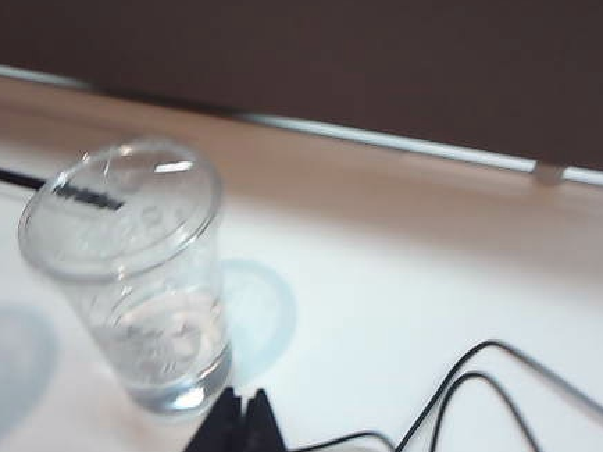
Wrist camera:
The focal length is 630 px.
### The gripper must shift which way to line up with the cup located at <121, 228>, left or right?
Left.

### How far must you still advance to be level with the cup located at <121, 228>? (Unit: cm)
Approximately 17.0 cm.

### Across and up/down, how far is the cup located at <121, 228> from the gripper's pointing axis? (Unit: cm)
8.0 cm to the left, 9.3 cm down.

